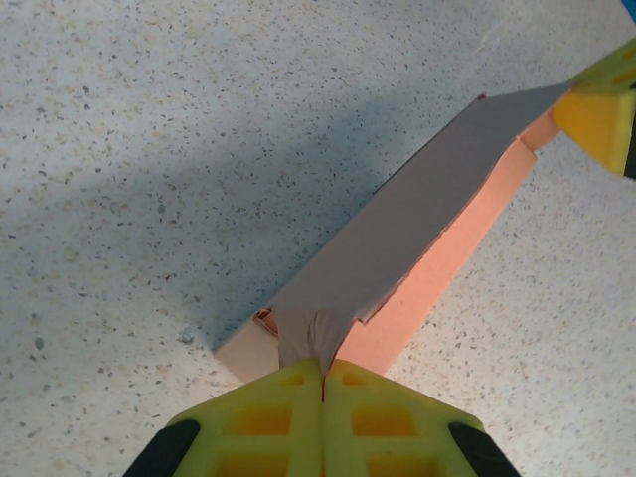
- the box seen at (417, 224) camera range: 0.129m
- the surface at (302, 263) camera range: 0.234m
- distance camera to the surface at (24, 160): 0.198m
- estimated 3D distance, the box seen at (417, 224) to the surface at (302, 263): 0.115m
